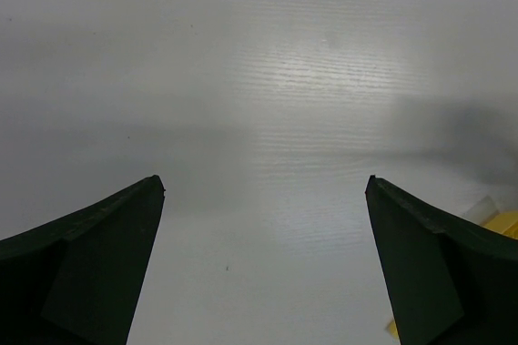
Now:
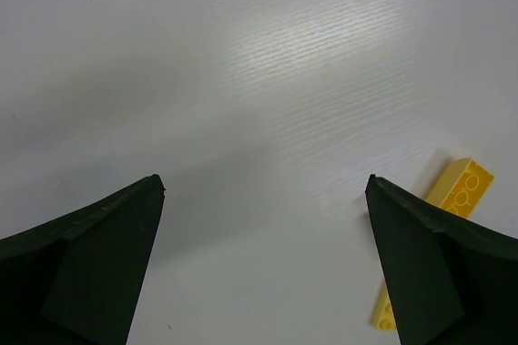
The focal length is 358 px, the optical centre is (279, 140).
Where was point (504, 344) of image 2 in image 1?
on the gripper
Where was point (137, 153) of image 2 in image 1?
[275, 99]
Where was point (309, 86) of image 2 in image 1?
[427, 103]
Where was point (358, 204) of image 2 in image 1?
hidden
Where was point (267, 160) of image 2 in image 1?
[371, 150]
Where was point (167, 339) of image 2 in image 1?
[222, 278]
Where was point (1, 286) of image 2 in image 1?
on the gripper
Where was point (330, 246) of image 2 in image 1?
hidden
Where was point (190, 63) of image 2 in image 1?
[350, 43]
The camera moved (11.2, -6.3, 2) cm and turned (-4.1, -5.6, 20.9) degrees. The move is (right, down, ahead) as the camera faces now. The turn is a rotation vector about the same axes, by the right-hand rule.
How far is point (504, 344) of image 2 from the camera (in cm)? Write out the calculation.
Same point in image 1: it moves with the camera, so can't triangulate
Estimated depth ≈ 6.5 cm
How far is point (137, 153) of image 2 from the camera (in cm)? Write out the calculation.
Same point in image 1: (275, 99)
Lens distortion: small
Corrected for the turn = (275, 99) rotated by (4.1, 5.6, -20.9) degrees = (290, 71)
Disparity in x = 290 − 137 = 153 px
Pixels from centre = 290 − 279 = 11 px
Depth = (focal length × move right − pixels from centre × move ahead) / disparity = (358 × 11.2 − 11 × 2) / 153 = (4009.6 − 22) / 153 = 3987.6 / 153 = 26.1 cm
